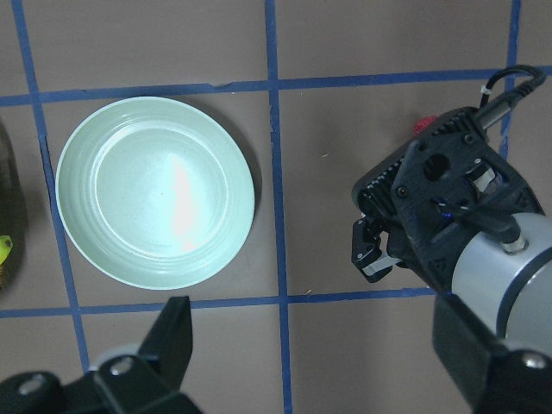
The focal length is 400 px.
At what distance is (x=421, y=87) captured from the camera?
0.409m

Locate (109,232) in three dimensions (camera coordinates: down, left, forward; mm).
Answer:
(29, 186, 434)

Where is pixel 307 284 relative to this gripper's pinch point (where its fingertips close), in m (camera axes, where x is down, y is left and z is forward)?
(0.052, -0.017, 0.306)

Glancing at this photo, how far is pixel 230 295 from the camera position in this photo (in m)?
0.467

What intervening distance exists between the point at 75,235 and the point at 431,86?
1.302 feet

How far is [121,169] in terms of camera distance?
0.419 meters

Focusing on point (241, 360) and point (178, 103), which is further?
point (241, 360)

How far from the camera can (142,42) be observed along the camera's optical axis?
393 millimetres

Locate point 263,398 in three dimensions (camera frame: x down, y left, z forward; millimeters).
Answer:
(241, 24, 505)

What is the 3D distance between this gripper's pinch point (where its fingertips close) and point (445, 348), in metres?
0.050

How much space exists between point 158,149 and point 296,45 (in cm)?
17.4

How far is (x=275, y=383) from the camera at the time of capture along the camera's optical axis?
50.0 centimetres

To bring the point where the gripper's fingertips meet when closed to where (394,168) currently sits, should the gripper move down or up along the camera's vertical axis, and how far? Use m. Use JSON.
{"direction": "up", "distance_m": 0.060}

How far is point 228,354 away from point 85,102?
1.062 ft

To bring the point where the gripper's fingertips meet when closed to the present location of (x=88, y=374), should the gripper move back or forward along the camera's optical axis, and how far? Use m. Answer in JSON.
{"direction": "back", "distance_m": 0.061}

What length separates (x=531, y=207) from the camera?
0.238m

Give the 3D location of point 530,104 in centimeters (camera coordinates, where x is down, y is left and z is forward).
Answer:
(-10.4, -25.5, 41.6)

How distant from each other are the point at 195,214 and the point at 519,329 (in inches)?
12.86

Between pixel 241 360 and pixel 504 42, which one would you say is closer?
pixel 504 42

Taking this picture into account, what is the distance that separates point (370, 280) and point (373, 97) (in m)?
0.190

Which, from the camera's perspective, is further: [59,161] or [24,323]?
[24,323]

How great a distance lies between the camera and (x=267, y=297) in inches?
18.46

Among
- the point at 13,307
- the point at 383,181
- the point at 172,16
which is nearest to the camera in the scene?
the point at 383,181

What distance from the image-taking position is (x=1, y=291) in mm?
442

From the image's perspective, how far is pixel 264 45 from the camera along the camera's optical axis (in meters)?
0.396

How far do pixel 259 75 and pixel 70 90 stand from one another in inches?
7.48

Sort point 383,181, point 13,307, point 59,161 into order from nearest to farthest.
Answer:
point 383,181, point 59,161, point 13,307
